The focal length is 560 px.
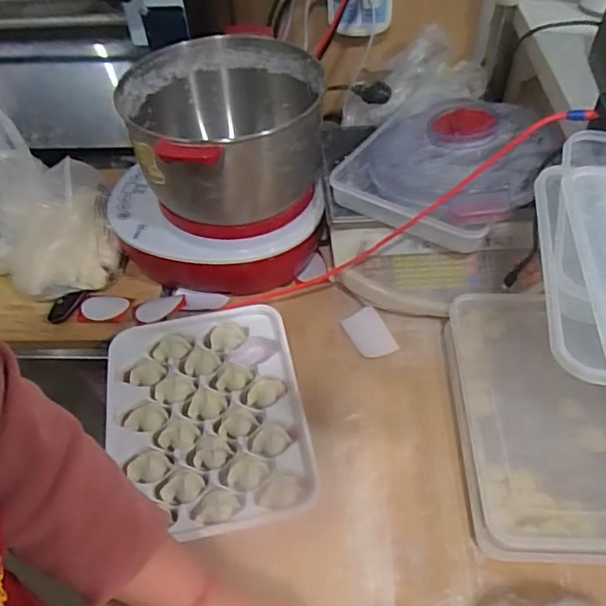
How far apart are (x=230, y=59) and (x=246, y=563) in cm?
63.5

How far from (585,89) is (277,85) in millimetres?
416

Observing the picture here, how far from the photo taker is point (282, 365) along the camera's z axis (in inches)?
27.31

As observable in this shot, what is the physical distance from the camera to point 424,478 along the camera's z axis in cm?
62.1

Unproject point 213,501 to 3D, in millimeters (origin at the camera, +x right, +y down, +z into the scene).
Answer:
(-94, 209, 590)

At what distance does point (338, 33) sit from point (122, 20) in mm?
320

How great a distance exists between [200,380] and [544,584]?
427 mm

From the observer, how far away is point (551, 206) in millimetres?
443

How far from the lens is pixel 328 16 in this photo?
32.63 inches

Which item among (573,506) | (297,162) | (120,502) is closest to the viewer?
(120,502)

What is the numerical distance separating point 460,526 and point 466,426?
0.337 ft

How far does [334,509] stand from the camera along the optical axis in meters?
0.606

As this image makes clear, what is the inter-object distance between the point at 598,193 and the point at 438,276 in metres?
0.292

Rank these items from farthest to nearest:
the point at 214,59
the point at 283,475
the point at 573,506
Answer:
the point at 214,59 → the point at 283,475 → the point at 573,506

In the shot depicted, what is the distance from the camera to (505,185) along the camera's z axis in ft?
2.142

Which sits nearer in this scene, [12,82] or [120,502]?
[120,502]

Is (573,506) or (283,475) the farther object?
(283,475)

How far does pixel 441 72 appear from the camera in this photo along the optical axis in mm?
855

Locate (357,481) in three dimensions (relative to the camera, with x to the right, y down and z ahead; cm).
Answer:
(6.1, 19.8, 62.4)

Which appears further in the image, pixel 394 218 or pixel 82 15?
pixel 82 15

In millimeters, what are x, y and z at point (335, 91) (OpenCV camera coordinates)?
(52, -331, 878)

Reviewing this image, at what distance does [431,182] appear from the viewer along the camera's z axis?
2.214ft

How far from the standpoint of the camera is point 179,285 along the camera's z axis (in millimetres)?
799
